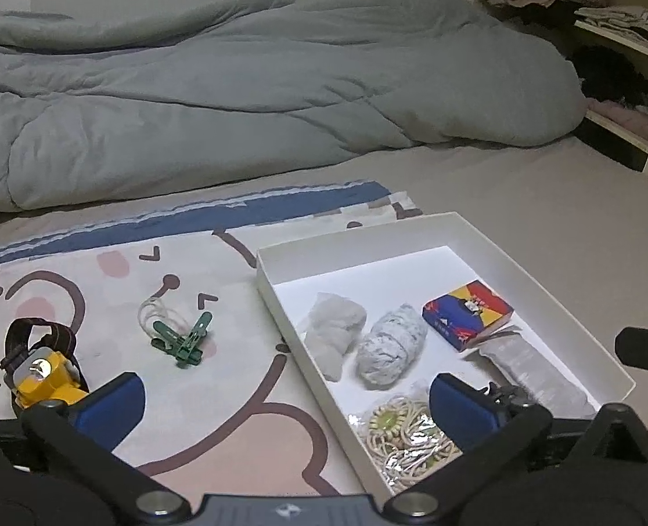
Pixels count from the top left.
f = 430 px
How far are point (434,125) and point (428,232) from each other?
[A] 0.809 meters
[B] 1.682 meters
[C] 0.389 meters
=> C
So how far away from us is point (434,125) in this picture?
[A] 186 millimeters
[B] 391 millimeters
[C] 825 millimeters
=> C
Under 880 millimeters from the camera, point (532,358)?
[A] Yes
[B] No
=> A
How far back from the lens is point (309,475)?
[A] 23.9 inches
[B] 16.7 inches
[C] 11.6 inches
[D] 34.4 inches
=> C
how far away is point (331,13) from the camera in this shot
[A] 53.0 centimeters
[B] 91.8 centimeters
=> B
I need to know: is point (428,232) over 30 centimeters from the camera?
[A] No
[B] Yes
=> B
